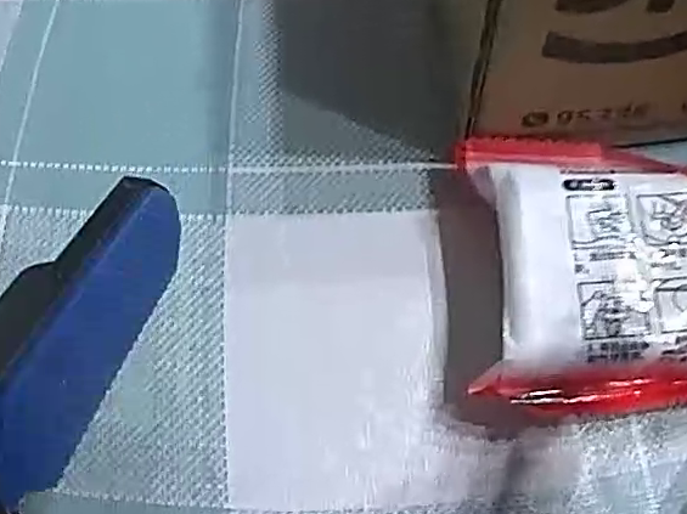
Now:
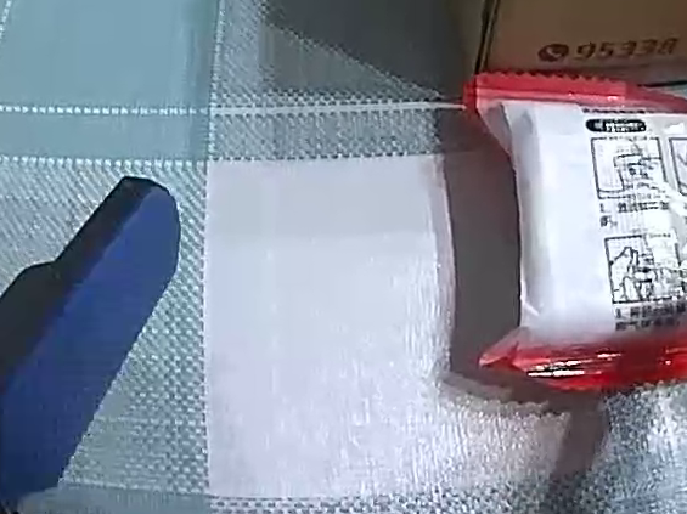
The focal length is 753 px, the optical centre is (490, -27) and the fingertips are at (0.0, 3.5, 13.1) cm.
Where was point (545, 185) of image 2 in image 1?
[525, 236]
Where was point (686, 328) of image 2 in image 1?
[651, 362]
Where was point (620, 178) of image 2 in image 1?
[592, 230]
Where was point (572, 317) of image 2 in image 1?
[548, 351]
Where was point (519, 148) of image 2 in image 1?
[503, 204]
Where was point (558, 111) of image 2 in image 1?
[538, 171]
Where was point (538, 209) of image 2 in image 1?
[519, 257]
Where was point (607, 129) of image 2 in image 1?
[581, 188]
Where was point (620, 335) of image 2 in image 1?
[592, 367]
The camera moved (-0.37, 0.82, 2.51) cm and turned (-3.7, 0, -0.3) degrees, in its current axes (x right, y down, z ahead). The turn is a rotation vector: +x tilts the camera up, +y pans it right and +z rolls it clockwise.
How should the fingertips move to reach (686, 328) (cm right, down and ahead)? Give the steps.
Same point in image 1: (651, 362)
Lens distortion: large, but it mostly cancels out here
With the camera's turn undone = (651, 362) rotated by (3.7, 0, 0.3) degrees = (644, 303)
Shift in x = 644 − 686 = -42 px
Pixels from centre = 644 − 490 = 154 px
Depth = (focal length × move right − pixels from centre × move ahead) / shift = (753 × (-0.37) − 154 × 2.51) / (-42) = (-278.61 − 386.54) / (-42) = -665.15 / (-42) = 15.8 cm
Right of the camera ≈ 4.6 cm
Down from the camera ≈ 8.3 cm
Offset = (right, down, depth) − fingertips = (4.6, 8.3, 15.8) − (0.0, 3.5, 13.1) = (4.6, 4.8, 2.7) cm
Between the fingers? no
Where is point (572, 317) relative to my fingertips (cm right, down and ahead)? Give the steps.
Same point in image 1: (548, 351)
Lens distortion: large, but it mostly cancels out here
With the camera's turn undone = (548, 351) rotated by (3.7, 0, 0.3) degrees = (544, 292)
Shift in x = 544 − 572 = -28 px
Pixels from centre = 544 − 490 = 54 px
Depth = (focal length × move right − pixels from centre × move ahead) / shift = (753 × (-0.37) − 54 × 2.51) / (-28) = (-278.61 − 135.54) / (-28) = -414.15 / (-28) = 14.8 cm
Right of the camera ≈ 1.8 cm
Down from the camera ≈ 7.4 cm
Offset = (right, down, depth) − fingertips = (1.8, 7.4, 14.8) − (0.0, 3.5, 13.1) = (1.8, 3.9, 1.7) cm
Between the fingers? no
